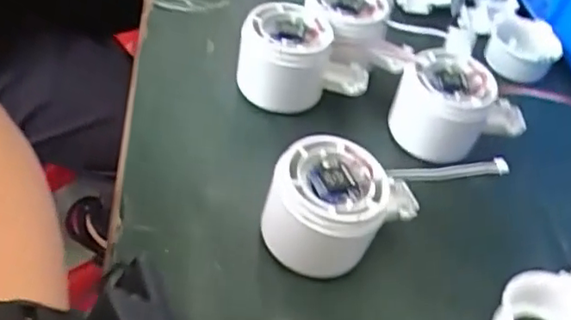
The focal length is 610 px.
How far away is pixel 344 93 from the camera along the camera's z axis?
0.404m

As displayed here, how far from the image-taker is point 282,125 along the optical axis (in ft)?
1.340

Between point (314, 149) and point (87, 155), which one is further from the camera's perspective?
point (87, 155)

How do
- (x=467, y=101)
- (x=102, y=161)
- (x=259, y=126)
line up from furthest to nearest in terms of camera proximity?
(x=102, y=161) > (x=259, y=126) > (x=467, y=101)

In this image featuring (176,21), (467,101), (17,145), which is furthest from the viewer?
(176,21)

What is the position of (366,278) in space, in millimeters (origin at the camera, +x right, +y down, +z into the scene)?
(43, 63, 322)

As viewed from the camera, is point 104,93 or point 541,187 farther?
point 104,93

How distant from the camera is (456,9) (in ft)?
1.775

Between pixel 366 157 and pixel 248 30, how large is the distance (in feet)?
0.393

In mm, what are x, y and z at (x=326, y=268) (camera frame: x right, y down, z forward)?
(21, 56, 311)

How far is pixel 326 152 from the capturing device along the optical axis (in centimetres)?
31.5

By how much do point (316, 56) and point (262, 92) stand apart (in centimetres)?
5.8

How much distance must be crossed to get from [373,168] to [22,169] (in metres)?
0.164

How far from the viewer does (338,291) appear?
318 millimetres

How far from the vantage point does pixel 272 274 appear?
0.321 metres

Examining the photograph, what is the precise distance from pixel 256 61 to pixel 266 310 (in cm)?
15.5

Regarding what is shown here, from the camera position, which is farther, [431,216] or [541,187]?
[541,187]

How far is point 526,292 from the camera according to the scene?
0.315 meters

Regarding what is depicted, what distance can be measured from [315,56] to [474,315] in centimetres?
17.5

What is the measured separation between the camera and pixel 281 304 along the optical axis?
312mm

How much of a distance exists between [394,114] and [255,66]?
3.89 inches

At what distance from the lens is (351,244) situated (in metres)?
0.298

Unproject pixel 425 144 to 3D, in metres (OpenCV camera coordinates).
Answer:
(0.091, -0.010, 0.394)
